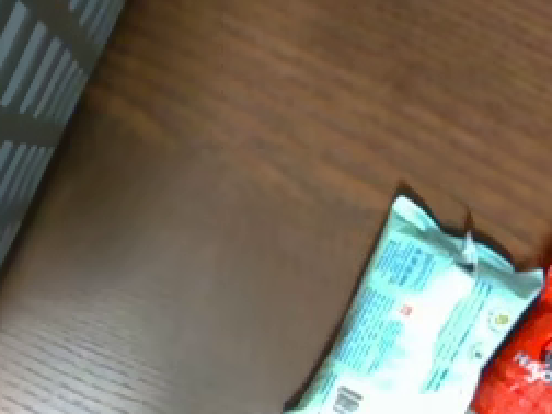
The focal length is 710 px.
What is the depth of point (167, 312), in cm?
37.6
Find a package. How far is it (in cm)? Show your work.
Position in the image: (443, 296)
Edges: (347, 316), (477, 384)
Size in the image = √((477 − 347)² + (384 − 316)²) = 147 px
Real size ≈ 7.0 cm
Depth = focal length × real size / size in the image = 710 × 7.0 / 147 = 33.8 cm
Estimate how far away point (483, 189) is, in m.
0.366
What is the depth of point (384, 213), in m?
0.369
